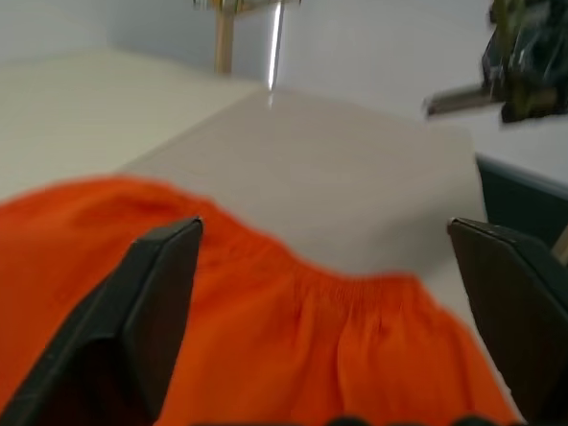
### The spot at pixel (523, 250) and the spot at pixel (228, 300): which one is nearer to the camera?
the spot at pixel (523, 250)

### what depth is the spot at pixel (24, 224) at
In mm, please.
about 258 millimetres

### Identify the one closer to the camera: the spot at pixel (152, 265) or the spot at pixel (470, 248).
the spot at pixel (152, 265)

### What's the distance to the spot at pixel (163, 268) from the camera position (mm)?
about 75 millimetres

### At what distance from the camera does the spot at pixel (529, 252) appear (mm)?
about 76 millimetres

